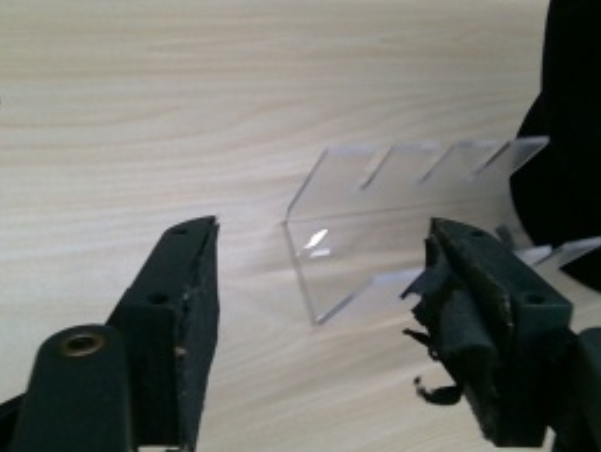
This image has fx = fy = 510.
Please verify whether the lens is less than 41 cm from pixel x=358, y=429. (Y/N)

Y

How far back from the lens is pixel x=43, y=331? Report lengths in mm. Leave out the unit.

226

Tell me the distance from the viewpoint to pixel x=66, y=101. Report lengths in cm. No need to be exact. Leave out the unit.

28

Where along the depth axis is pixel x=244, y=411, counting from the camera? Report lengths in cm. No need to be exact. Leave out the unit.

24

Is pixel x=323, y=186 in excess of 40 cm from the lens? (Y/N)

N

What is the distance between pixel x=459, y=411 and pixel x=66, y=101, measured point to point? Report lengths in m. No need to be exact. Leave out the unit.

0.28

